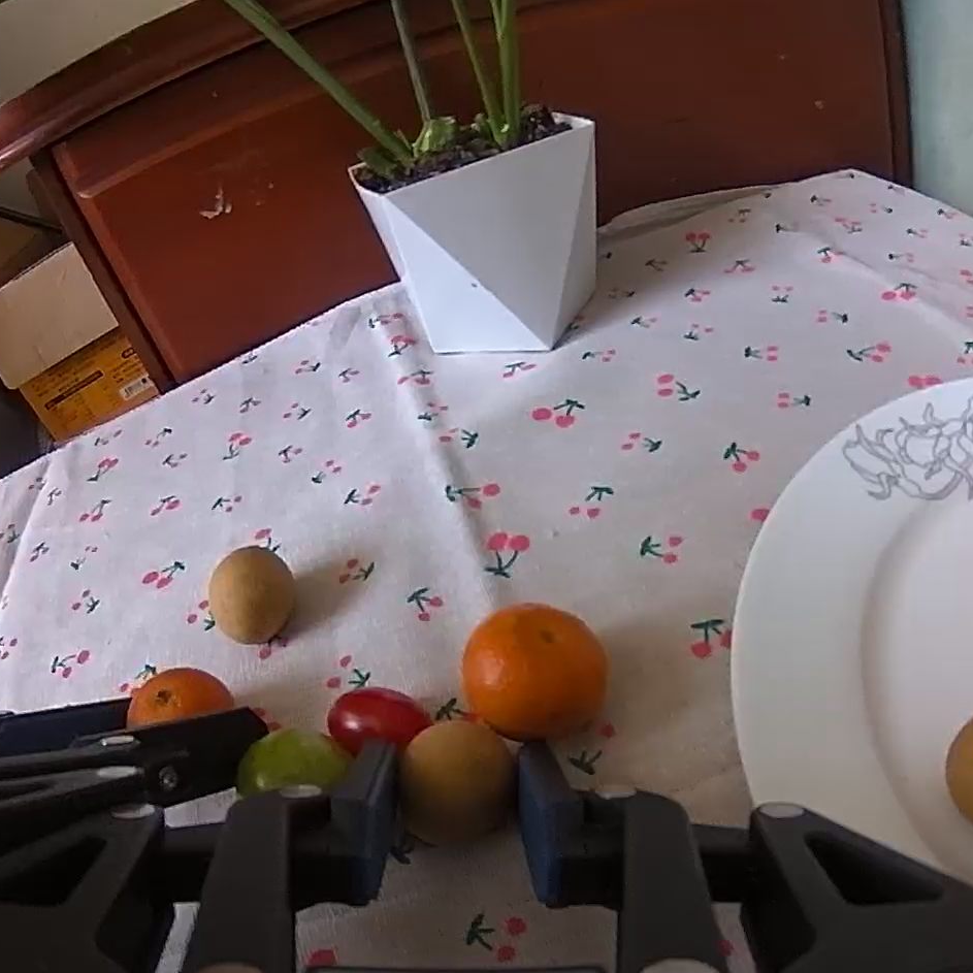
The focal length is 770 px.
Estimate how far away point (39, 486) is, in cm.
35.4
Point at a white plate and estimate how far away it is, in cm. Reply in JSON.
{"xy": [803, 627], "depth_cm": 16.1}
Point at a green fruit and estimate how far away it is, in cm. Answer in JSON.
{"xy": [290, 761], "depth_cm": 16.3}
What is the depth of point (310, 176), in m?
0.321
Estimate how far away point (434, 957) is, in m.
0.148
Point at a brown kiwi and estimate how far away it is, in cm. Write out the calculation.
Position in the image: (455, 779)
Endpoints: (457, 719), (457, 844)
Size in the image = 844 - 719 = 125 px
Physical size ≈ 2.6 cm
Depth = focal length × physical size / size in the image = 770 × 2.6 / 125 = 16.0 cm
